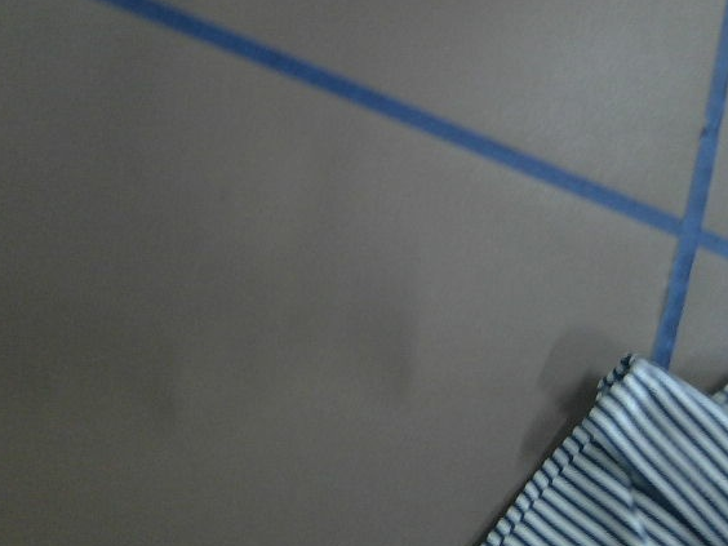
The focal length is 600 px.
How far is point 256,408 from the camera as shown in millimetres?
252

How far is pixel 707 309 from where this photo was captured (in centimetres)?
28.8

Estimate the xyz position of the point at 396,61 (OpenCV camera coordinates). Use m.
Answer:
(0.016, -0.101, 0.286)

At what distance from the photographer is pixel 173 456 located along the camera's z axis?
245mm

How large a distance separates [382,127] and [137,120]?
0.109m

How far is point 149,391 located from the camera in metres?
0.248

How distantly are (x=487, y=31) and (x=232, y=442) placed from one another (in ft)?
0.743

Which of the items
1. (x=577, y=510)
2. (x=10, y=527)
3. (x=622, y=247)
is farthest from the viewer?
(x=622, y=247)

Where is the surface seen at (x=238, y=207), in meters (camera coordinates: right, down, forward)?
(-0.055, -0.029, 0.265)

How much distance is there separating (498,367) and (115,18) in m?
0.232

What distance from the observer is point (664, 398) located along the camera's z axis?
267mm

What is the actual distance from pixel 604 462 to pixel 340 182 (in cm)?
17.2

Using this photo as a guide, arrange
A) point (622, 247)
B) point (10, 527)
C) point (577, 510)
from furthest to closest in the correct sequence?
point (622, 247) > point (577, 510) > point (10, 527)

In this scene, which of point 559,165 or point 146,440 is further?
point 559,165

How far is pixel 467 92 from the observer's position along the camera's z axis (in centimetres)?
28.8

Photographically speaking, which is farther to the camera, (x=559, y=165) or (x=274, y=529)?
(x=559, y=165)

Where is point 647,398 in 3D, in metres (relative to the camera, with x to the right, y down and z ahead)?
(0.128, 0.056, 0.268)

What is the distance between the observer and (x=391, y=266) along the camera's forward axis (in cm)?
26.9

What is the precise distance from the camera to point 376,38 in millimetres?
286

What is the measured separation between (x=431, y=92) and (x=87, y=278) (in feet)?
0.573

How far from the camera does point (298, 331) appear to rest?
259 millimetres

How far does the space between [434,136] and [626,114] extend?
10.2 centimetres

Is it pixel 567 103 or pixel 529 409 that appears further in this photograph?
pixel 567 103
